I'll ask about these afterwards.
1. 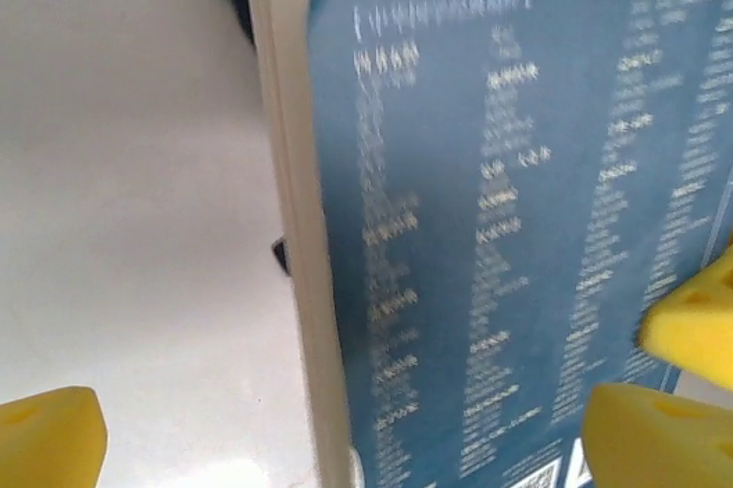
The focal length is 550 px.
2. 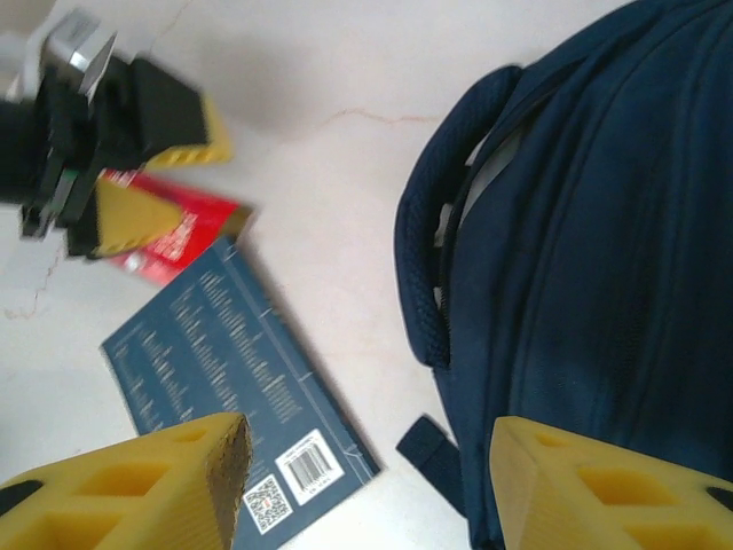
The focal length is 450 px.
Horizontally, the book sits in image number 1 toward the right.
